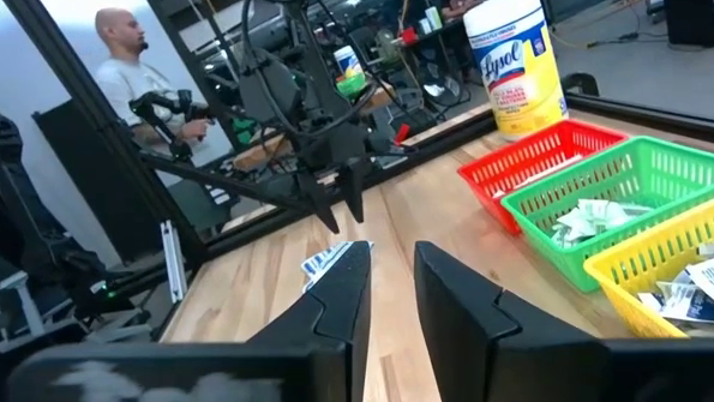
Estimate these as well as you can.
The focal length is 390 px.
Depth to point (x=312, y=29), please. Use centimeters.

Looks like 46.2 centimeters.

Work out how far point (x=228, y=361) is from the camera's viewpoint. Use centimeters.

Depth: 3.5 centimeters.

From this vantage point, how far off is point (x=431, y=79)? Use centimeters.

Estimated at 393.0 centimeters.

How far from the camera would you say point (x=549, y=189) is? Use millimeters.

376 millimeters from the camera.

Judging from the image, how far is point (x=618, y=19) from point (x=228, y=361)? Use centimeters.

It's about 488.6 centimeters.

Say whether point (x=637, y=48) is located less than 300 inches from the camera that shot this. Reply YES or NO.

YES

